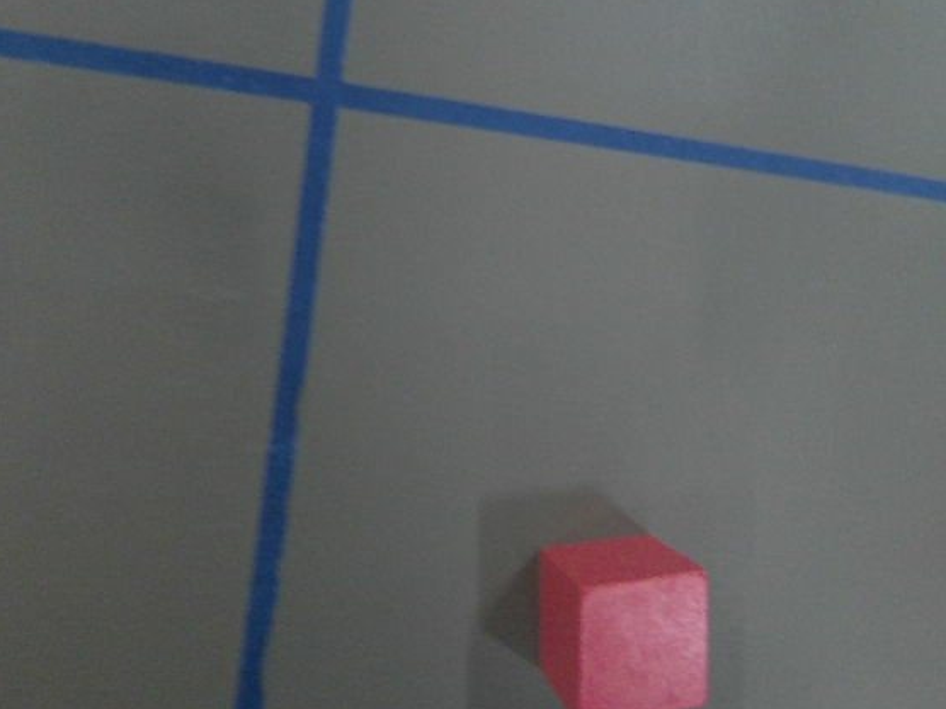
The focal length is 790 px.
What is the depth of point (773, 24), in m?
0.356
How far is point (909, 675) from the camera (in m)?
0.375
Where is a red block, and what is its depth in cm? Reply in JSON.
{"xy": [625, 602], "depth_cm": 27.6}
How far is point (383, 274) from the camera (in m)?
0.305
